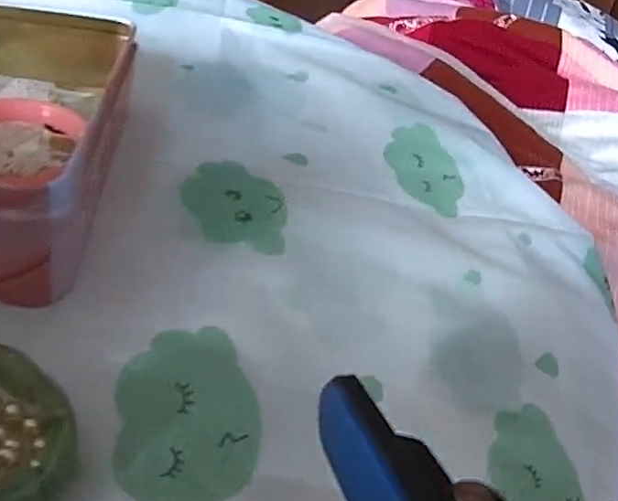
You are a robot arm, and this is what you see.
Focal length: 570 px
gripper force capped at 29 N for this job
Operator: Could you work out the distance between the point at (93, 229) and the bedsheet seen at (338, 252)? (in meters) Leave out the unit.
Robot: 0.099
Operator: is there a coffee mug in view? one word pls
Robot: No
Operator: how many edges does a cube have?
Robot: A cube has 12 edges.
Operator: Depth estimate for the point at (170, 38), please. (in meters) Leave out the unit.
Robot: 0.344
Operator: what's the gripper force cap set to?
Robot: The gripper force is capped at 29 N.
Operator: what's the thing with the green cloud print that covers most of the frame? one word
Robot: Fabric
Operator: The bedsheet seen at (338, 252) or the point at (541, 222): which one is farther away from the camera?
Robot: point at (541, 222)
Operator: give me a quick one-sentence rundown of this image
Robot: A pink open container and a green round item with pearl-like beads sit at the left on white fabric with green cloud faces, with a blue and black object at the bottom and a red, pink and white patchwork cloth at the top right.
